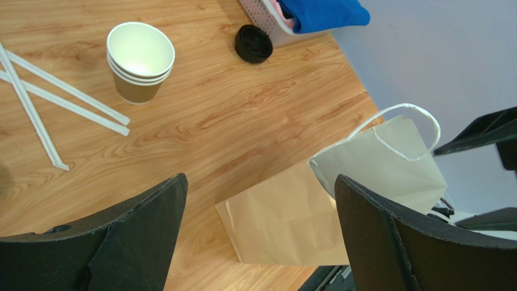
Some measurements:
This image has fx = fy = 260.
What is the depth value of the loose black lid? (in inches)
24.0
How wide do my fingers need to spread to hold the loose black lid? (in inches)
3.5
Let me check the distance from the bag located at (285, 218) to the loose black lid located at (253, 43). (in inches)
17.6
